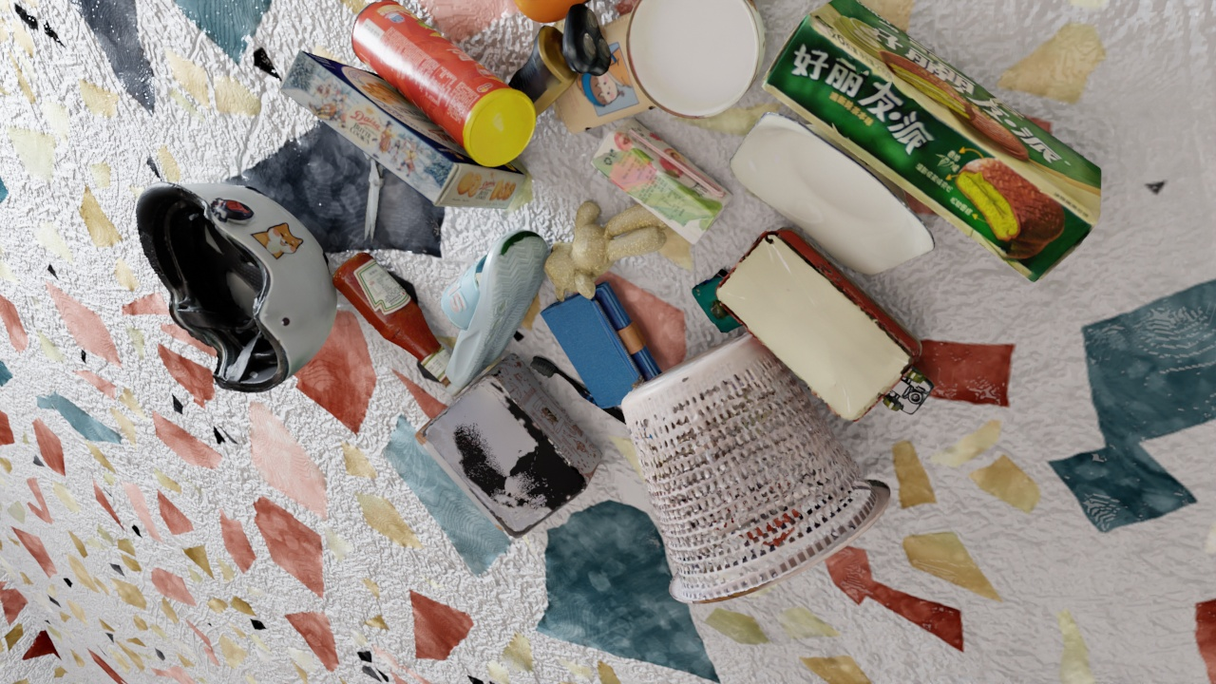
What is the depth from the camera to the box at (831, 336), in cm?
75.0
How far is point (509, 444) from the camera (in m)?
1.006
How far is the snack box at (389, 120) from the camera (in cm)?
82.8
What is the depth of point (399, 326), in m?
1.030
